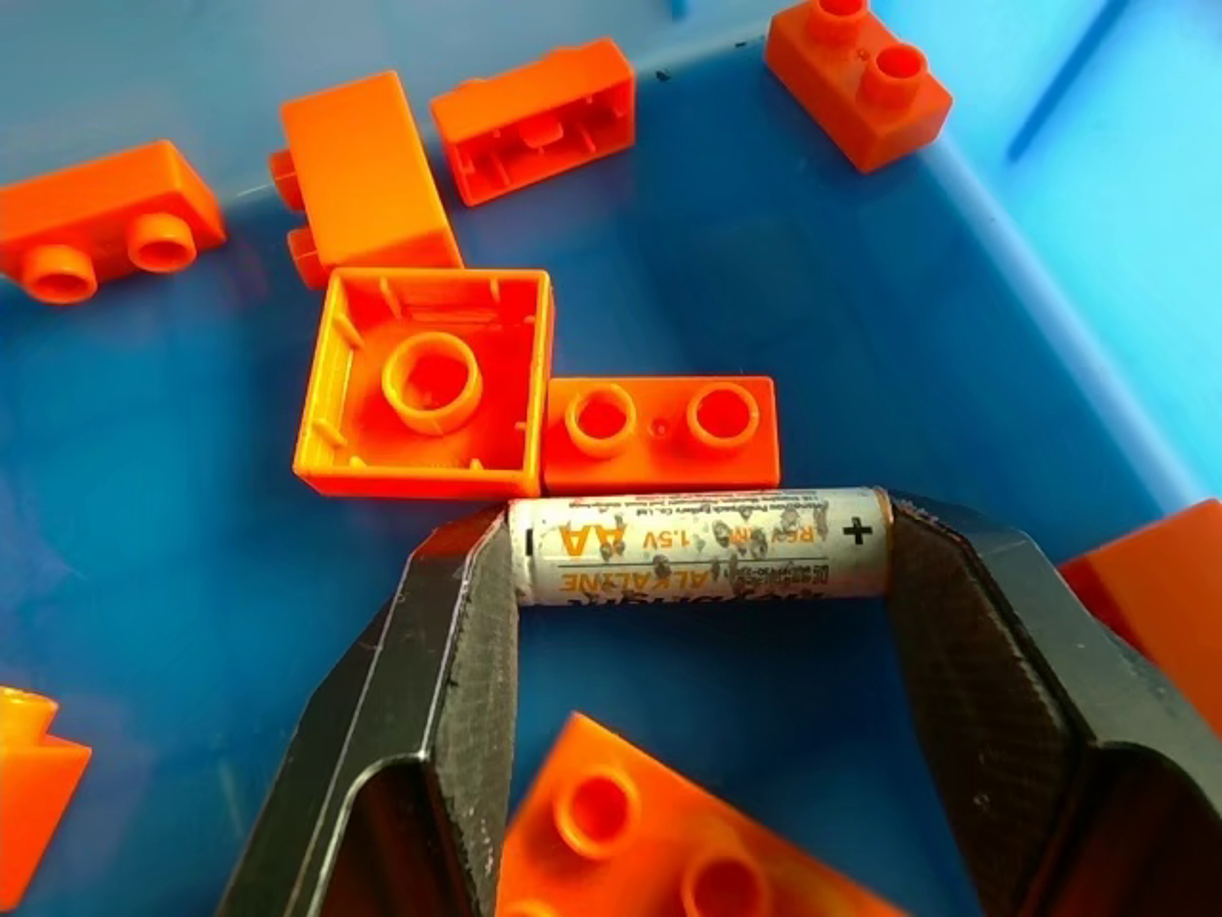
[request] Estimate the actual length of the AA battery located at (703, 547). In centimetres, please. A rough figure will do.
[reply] 5 centimetres
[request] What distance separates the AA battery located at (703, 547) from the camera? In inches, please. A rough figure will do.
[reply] 4 inches
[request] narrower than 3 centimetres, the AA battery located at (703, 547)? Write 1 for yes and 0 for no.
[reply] 1
